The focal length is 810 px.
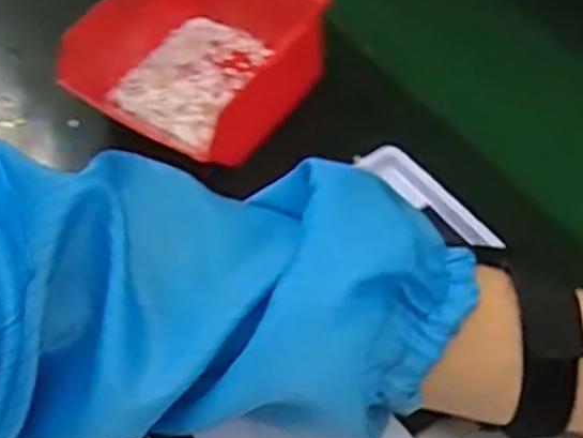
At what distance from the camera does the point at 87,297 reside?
306 millimetres

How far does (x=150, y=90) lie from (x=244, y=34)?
0.078m

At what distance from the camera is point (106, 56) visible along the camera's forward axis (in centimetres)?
50.4

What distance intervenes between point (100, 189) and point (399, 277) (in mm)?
111

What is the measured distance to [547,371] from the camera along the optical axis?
0.311 m

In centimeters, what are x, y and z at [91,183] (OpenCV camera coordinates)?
(-7.0, -1.2, 28.1)

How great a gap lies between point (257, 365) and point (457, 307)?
8.1cm

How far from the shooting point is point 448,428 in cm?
38.2

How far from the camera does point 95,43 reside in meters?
0.490

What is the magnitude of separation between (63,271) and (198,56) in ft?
0.939

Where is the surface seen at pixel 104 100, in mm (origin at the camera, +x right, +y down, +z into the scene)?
(-122, -77, 526)

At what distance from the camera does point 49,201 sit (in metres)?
0.278

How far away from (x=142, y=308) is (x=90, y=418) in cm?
4.3

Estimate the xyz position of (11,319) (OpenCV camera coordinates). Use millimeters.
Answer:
(-103, 37, 293)

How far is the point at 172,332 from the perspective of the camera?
29.7cm

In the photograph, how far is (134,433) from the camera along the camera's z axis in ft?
0.977

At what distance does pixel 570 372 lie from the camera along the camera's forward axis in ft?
1.017
